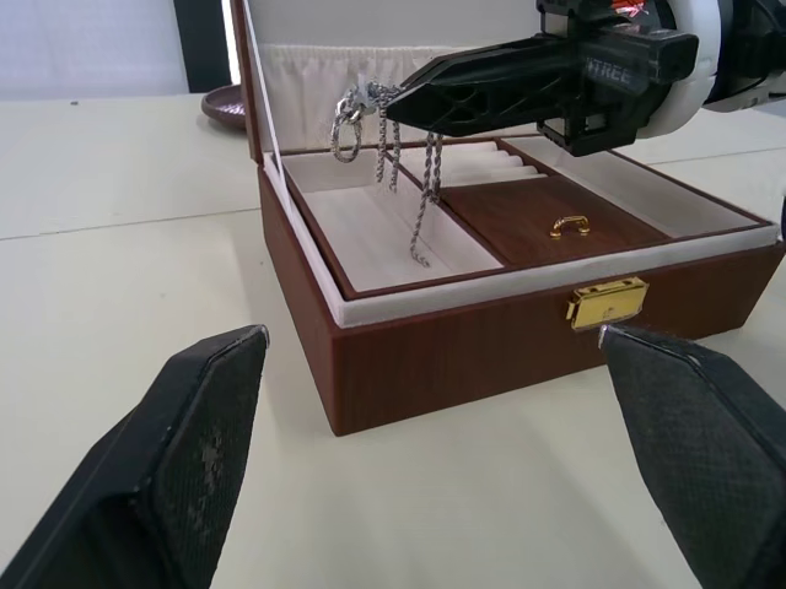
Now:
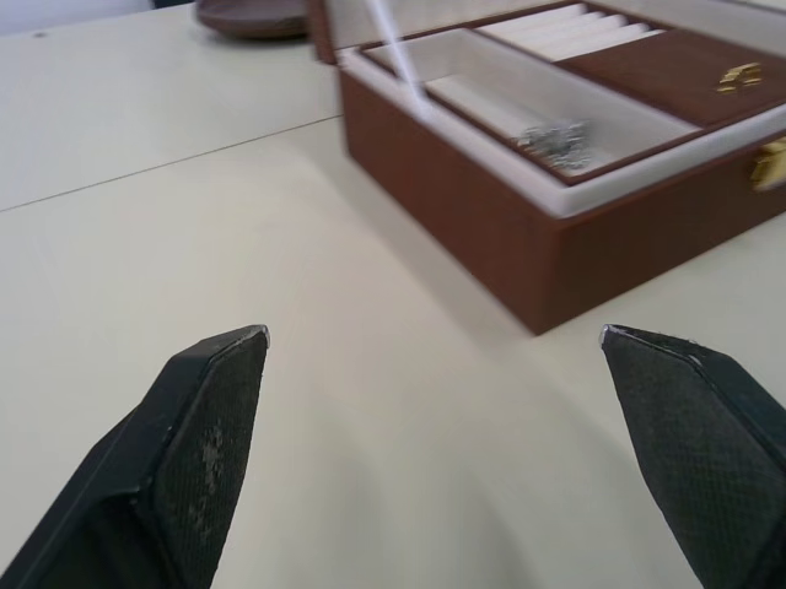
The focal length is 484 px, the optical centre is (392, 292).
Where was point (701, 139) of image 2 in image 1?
[502, 276]
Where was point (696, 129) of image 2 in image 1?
[500, 266]
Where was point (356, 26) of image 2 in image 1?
[288, 135]
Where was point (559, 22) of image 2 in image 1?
[465, 155]
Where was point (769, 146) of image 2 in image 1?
[577, 292]
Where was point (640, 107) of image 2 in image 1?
[470, 239]
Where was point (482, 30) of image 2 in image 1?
[394, 152]
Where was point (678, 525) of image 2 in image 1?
on the gripper
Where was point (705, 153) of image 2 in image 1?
[503, 289]
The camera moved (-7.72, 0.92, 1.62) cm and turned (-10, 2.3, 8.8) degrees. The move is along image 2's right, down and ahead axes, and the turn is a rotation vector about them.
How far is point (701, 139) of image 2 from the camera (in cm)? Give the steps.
Same point in image 1: (502, 276)
Lens distortion: small
With the camera's turn undone = (502, 276) rotated by (10, -2.3, -8.8) degrees = (474, 175)
Shift in x = 474 - 701 = -227 px
Pixels from centre = 474 - 392 = 82 px
Depth = (focal length * move right - pixels from centre * move ahead) / shift = (484 * (-7.72) - 82 * 1.62) / (-227) = (-3736.48 - 132.84) / (-227) = -3869.32 / (-227) = 17.0 cm
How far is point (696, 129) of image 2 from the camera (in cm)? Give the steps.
Same point in image 1: (500, 266)
Lens distortion: small
With the camera's turn undone = (500, 266) rotated by (10, -2.3, -8.8) degrees = (471, 165)
Shift in x = 471 - 696 = -225 px
Pixels from centre = 471 - 392 = 79 px
Depth = (focal length * move right - pixels from centre * move ahead) / shift = (484 * (-7.72) - 79 * 1.62) / (-225) = (-3736.48 - 127.98) / (-225) = -3864.46 / (-225) = 17.2 cm
